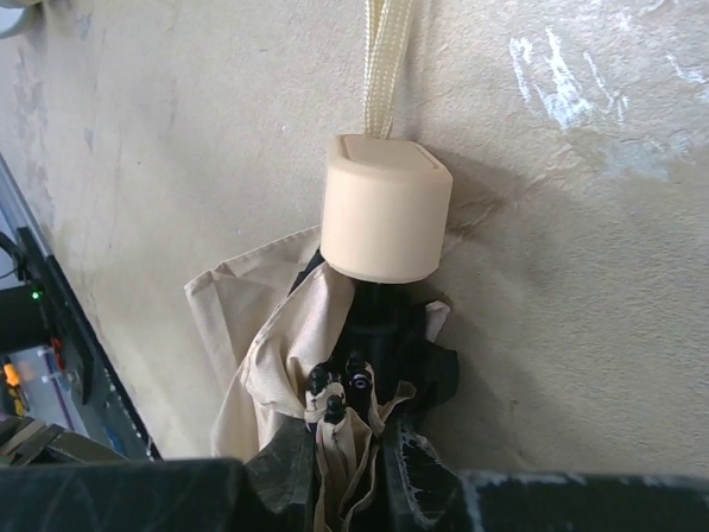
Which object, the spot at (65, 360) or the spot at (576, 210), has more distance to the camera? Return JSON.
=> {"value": "spot at (65, 360)"}
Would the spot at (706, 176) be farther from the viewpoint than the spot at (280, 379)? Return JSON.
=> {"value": false}
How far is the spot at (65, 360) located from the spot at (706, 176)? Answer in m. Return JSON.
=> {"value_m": 0.541}
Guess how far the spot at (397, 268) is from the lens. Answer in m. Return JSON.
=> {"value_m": 0.118}
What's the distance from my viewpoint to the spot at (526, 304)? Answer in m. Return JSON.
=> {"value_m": 0.129}
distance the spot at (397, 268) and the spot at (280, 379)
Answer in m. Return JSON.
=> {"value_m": 0.042}
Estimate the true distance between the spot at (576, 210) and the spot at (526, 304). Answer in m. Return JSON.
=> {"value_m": 0.027}
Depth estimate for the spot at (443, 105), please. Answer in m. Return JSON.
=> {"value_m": 0.135}
